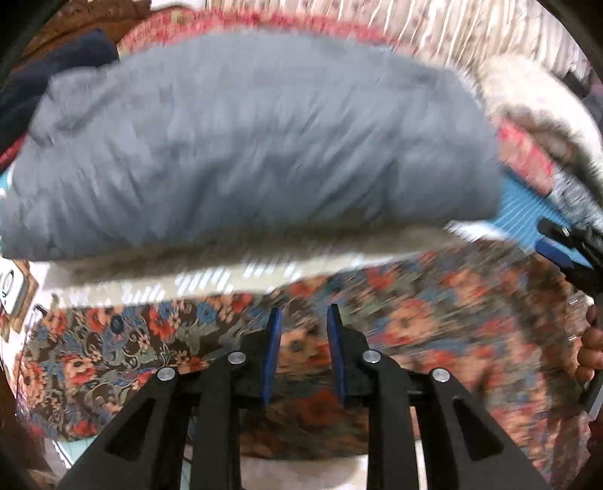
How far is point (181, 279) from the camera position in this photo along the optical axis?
0.166 m

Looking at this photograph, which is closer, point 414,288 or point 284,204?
point 284,204

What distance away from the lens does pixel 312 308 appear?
0.163 metres

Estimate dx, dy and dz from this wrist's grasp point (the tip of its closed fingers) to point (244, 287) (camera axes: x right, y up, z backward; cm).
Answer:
(-4.4, 1.1, -4.1)

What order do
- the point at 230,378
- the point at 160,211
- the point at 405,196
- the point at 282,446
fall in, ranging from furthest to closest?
the point at 405,196 → the point at 160,211 → the point at 282,446 → the point at 230,378

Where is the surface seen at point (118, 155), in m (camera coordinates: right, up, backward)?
(-0.120, 0.066, -0.107)

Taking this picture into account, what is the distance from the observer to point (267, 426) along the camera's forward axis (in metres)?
0.112

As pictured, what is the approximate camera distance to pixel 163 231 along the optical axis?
0.446 ft

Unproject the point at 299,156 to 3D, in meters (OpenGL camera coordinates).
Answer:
(-0.001, 0.058, -0.127)

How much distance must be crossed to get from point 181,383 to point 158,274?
0.424 feet

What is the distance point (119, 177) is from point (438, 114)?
9.45 inches

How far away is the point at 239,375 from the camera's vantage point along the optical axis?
0.070 meters

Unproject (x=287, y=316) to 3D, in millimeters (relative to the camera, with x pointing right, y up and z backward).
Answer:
(-10, -42, -158)

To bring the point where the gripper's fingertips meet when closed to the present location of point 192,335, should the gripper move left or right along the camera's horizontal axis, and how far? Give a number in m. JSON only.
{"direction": "left", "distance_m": 0.075}

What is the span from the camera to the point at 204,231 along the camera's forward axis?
14.8 cm

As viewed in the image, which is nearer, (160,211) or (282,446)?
(282,446)

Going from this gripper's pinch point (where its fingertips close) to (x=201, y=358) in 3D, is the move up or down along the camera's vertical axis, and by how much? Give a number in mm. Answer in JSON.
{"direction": "down", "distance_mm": 33}

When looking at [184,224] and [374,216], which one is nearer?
[184,224]

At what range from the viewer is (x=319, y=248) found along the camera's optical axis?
0.670 ft

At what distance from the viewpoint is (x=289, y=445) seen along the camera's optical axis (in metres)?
0.105

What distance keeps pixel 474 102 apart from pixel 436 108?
0.078m

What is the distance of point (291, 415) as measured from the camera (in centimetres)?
11.7

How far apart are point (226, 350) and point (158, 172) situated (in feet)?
0.395

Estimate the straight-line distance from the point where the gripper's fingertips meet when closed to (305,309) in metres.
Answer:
0.032

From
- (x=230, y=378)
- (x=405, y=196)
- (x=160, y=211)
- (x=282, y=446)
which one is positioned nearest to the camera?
(x=230, y=378)

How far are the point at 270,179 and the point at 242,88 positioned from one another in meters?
0.072

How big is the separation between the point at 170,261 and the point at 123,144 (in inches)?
4.07
